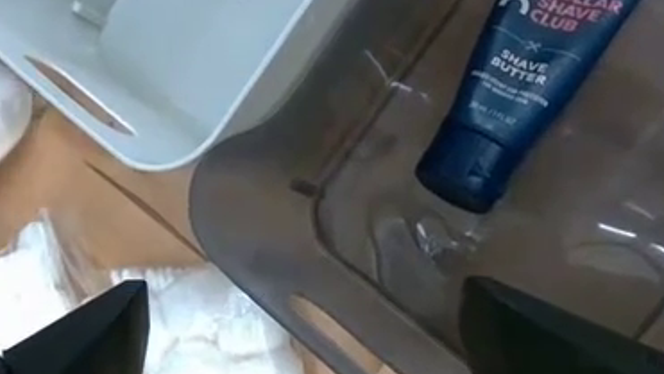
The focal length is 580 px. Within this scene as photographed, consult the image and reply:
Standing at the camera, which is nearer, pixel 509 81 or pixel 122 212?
pixel 509 81

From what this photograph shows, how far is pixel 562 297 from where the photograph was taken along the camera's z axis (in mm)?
210

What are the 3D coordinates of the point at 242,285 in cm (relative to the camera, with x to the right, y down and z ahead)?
(-2.5, 2.7, 15.6)

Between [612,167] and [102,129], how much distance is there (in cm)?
17.3

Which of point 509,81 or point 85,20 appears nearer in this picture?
point 509,81

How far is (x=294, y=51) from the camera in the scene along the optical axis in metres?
0.173

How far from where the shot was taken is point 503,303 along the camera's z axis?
0.342 ft

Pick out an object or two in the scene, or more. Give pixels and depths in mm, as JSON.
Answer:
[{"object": "grey bin", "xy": [570, 260], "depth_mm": 212}]

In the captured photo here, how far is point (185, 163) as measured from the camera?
0.168m

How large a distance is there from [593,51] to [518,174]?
0.155ft

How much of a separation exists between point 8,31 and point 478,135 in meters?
0.176

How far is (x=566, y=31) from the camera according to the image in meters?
0.209

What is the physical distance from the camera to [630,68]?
0.215 m

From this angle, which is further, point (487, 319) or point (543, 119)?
point (543, 119)

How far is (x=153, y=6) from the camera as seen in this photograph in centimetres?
27.2

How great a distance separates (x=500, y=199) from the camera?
22.0 cm

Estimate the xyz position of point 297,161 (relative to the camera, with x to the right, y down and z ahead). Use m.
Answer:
(-0.014, -0.009, 0.222)

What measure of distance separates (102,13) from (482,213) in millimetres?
199
